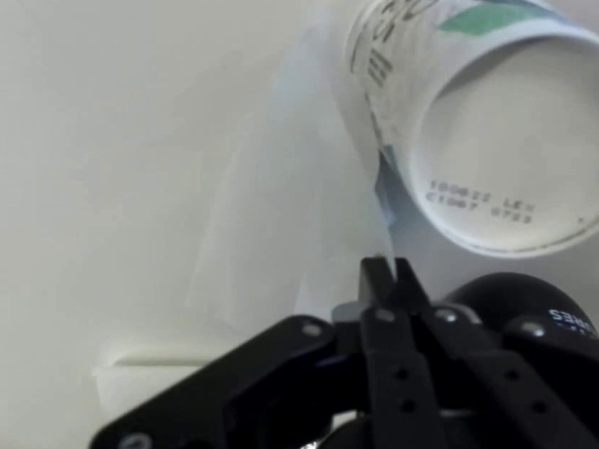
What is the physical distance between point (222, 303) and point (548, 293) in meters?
0.208

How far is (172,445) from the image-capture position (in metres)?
0.085

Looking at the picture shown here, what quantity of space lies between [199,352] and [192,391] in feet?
0.999

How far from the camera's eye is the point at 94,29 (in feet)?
0.969

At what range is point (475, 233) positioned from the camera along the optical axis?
0.170 m

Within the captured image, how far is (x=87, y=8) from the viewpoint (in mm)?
291

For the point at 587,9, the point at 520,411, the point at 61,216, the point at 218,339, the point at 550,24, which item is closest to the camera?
the point at 520,411

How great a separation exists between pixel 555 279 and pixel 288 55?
221 mm

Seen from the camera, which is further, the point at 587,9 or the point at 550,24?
the point at 587,9

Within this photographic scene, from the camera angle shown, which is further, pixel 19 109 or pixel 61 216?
pixel 61 216

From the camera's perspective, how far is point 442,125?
15.4 centimetres

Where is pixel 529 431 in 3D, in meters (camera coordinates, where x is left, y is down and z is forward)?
(-0.036, 0.032, 0.083)

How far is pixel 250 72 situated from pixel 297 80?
27 millimetres

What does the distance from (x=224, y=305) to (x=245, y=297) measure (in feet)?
0.057

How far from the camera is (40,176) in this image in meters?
0.337

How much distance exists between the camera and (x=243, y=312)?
37.2 cm

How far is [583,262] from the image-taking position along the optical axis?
1.113 ft

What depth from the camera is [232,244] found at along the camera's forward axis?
13.74 inches

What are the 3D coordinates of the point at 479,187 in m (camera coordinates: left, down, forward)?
(-0.055, -0.011, 0.163)

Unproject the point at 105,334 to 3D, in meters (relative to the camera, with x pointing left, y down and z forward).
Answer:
(0.145, 0.083, 0.390)

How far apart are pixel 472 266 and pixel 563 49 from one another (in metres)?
0.213

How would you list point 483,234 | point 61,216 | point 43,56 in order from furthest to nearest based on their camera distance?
1. point 61,216
2. point 43,56
3. point 483,234

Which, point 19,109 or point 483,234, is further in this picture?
point 19,109
